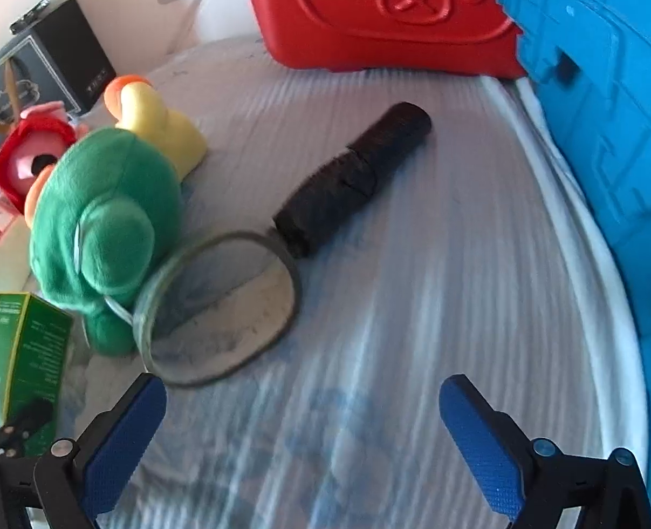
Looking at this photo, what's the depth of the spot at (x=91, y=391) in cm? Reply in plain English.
Around 17.5cm.

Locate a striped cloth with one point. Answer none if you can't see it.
(x=417, y=343)

